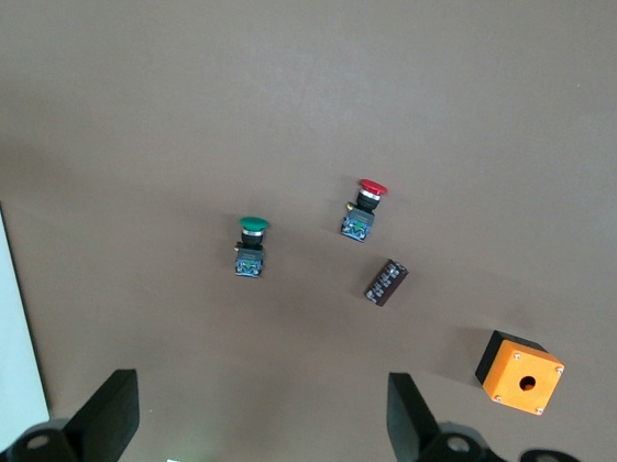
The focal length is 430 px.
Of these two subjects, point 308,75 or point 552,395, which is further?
point 552,395

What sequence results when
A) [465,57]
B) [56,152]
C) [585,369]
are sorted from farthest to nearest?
[585,369] > [56,152] > [465,57]

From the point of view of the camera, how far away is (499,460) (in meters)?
0.110

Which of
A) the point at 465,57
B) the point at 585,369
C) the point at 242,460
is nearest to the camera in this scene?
the point at 465,57

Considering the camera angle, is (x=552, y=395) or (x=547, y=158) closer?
(x=547, y=158)

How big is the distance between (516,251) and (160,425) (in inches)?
23.60

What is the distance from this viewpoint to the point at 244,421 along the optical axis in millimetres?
663

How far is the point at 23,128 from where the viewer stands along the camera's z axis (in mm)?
577

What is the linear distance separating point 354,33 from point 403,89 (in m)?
0.095

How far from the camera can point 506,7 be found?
535 millimetres

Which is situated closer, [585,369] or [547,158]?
[547,158]

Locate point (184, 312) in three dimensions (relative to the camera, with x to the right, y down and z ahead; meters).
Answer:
(-0.185, 0.122, 0.628)

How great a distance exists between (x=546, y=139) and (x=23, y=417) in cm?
82.7

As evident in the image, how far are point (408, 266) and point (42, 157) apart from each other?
1.773 ft

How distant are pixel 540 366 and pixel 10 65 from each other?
2.682 feet

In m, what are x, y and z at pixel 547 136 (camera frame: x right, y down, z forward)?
(0.314, -0.124, 0.566)

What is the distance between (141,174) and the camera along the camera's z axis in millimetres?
587

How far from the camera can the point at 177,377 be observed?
650mm

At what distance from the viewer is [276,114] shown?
56.7 cm

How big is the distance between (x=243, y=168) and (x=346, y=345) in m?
0.298

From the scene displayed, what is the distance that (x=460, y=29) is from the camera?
1.775 feet

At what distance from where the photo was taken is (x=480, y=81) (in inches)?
21.79

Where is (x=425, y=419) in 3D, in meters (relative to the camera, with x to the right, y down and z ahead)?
(0.032, 0.051, 0.117)
